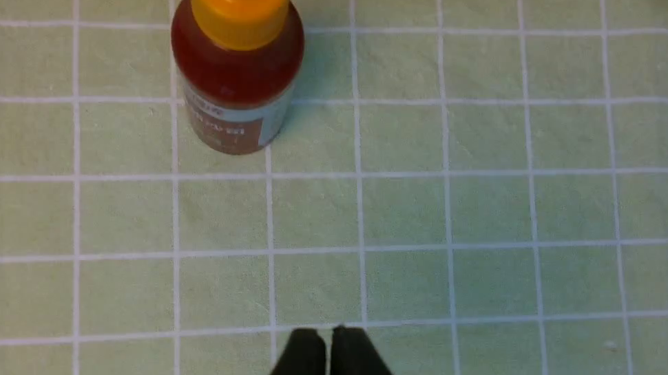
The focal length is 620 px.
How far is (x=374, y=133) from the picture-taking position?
33.5 centimetres

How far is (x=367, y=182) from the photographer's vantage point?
330 mm

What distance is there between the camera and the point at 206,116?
0.261 metres

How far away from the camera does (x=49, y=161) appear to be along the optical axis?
1.009 ft

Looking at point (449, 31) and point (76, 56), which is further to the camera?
point (449, 31)

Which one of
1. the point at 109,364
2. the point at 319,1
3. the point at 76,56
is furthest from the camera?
the point at 319,1

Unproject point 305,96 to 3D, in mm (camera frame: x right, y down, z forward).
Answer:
(-15, -48, 332)

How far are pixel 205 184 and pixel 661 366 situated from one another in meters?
0.264

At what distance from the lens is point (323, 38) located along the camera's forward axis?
34.0 cm

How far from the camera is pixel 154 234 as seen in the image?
1.015 ft

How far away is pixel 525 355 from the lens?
330mm

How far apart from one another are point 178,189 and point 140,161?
24mm

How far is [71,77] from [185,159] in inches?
2.78

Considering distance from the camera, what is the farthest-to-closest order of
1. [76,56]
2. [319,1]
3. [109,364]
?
[319,1] → [76,56] → [109,364]

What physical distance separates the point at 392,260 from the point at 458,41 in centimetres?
12.7

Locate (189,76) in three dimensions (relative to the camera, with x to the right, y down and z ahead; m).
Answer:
(-0.053, -0.041, 0.231)

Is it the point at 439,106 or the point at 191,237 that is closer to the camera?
the point at 191,237

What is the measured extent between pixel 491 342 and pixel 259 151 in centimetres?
15.8

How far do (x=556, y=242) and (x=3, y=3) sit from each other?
1.030 feet

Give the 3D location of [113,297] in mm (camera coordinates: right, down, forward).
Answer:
(-108, 54, 302)

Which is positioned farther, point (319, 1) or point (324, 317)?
point (319, 1)

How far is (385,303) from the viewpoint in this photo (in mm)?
322

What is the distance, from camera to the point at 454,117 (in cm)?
34.2
